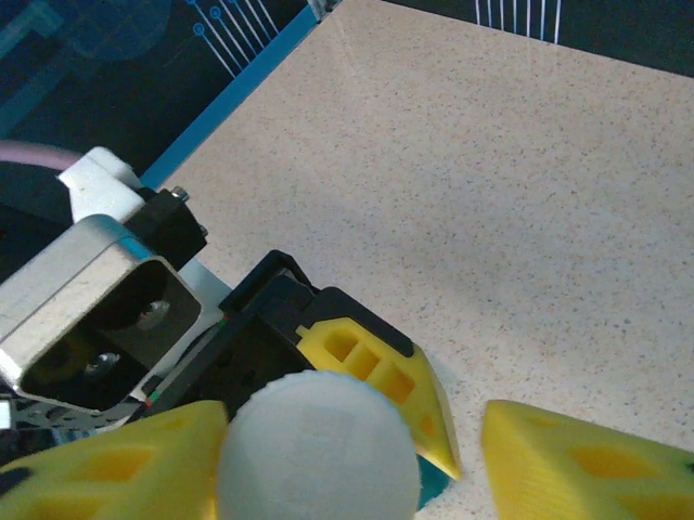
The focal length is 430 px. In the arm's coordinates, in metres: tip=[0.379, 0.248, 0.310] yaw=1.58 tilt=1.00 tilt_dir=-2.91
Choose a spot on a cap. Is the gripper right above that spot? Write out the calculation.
Cap: at (319, 450)
Spot straight below the gripper: (354, 421)
Gap right in the picture ≈ -0.004 m
Gap up in the picture ≈ -0.006 m
Picture right, in the arm's axes = (cos(yaw), sin(yaw)) = (cos(1.58), sin(1.58)) = (-0.009, 1.000)
Picture up, in the arm's axes = (-sin(yaw), cos(yaw)) = (-1.000, -0.009)
Move = gap right * picture right + gap up * picture up = -0.004 * (-0.009, 1.000) + (-0.006) * (-1.000, -0.009) = (0.006, -0.004) m
Goal = tip + move = (0.379, 0.248) + (0.006, -0.004) = (0.385, 0.244) m
Distance to move = sqrt(0.006^2 + (-0.004)^2) = 0.007 m
Lined up (within 0.02 m)? 0.007 < 0.02, so yes
